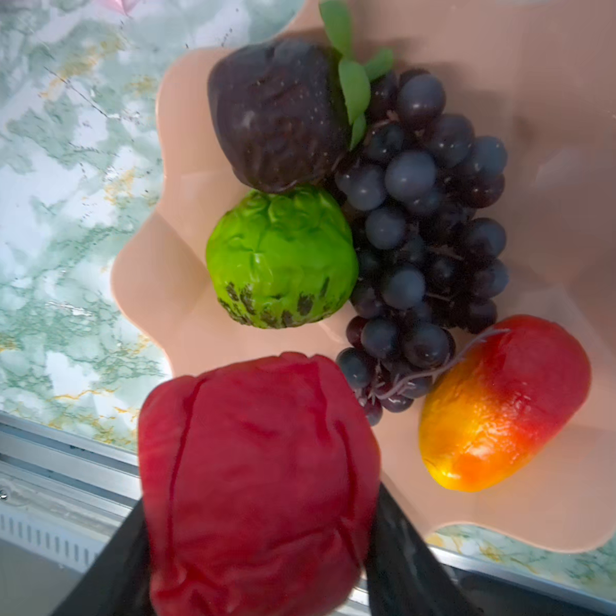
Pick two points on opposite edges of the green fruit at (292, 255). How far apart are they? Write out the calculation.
Real span: about 6.6 cm
Edges: (207, 265), (353, 249)
Span in the image = sqrt((353 - 207)^2 + (265 - 249)^2) = 147 px
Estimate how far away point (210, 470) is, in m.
0.07
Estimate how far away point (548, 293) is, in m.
0.16
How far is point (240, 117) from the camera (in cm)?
12.6
